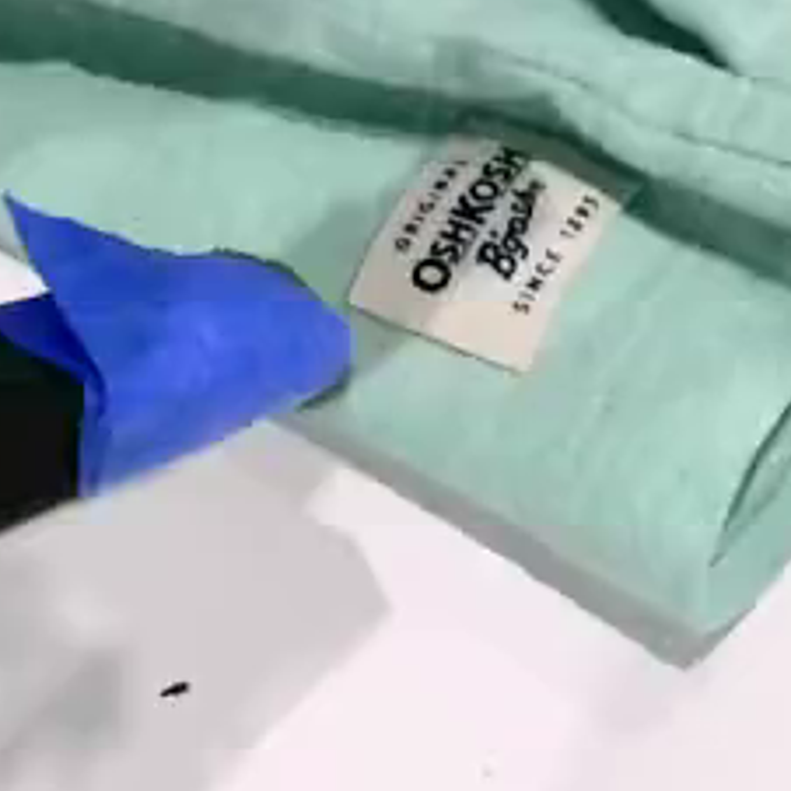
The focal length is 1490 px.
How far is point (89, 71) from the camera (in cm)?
16.4
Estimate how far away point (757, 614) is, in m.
0.142
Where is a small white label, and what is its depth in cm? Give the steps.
Position in the image: (474, 264)
Edges: (405, 204), (562, 296)
Apparent size = √((562 - 405)² + (296 - 204)²) = 182 px
True size ≈ 1.9 cm
Distance = focal length · true size / apparent size = 1490 · 1.9 / 182 = 15.6 cm
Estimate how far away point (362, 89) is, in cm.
15.0
